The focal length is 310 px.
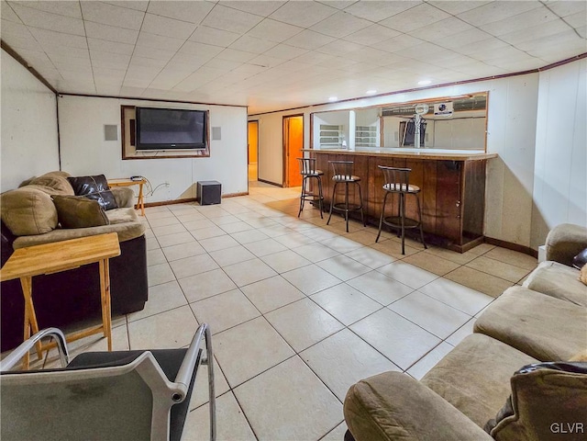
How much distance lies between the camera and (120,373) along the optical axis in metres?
0.70

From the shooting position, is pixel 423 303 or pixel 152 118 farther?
pixel 152 118

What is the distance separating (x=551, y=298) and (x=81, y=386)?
2.23 meters

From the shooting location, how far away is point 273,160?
9.34 metres

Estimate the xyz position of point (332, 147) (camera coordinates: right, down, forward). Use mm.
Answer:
(1001, -1873, 8000)

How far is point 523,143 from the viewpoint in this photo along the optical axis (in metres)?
3.87

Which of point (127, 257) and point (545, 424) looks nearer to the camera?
point (545, 424)

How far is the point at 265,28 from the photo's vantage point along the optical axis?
96.9 inches

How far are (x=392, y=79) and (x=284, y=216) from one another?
283 cm

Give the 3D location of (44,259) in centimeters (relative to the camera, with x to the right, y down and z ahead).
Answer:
(-144, 23, 180)

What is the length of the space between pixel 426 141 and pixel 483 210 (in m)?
2.38

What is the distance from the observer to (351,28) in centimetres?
246

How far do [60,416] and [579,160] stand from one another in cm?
439

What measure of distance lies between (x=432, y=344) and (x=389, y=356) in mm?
348

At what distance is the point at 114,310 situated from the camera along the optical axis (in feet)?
7.91

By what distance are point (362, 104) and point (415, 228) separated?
3232 mm

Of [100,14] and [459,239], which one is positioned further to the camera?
[459,239]

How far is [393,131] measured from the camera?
6461mm

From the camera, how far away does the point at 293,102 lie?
7.04m

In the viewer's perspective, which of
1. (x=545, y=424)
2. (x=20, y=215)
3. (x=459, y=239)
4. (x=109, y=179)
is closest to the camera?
(x=545, y=424)

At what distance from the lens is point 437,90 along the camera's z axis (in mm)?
4828

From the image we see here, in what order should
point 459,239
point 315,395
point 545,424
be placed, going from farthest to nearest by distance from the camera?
point 459,239 > point 315,395 > point 545,424

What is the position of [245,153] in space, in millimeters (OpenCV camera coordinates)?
(-1214, -1677, 7852)
